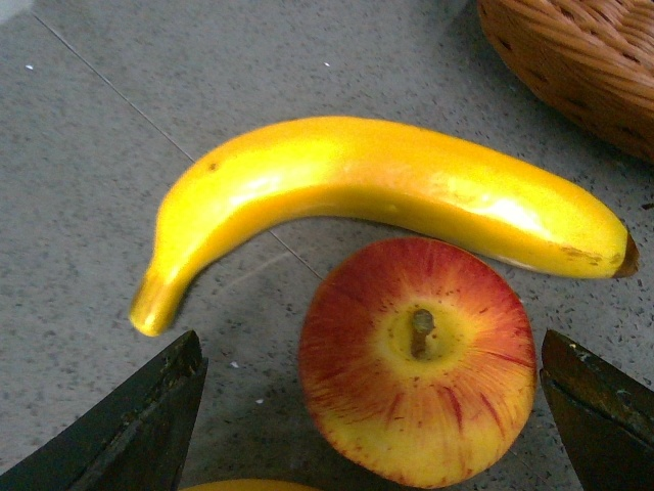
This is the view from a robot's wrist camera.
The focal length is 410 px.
Query: am I lined up on the banana @ (453, 189) to within 0.02 m
Result: no
Query: am I lined up on the wicker basket @ (582, 53) to within 0.04 m
Result: no
Query: How much more must the gripper move forward for its fingers to be level with the wicker basket @ (582, 53) in metres?
Result: 0.071 m
Query: Along the direction of approach, how far does the banana @ (453, 189) lie ahead of the tips in metres?
Result: 0.061 m
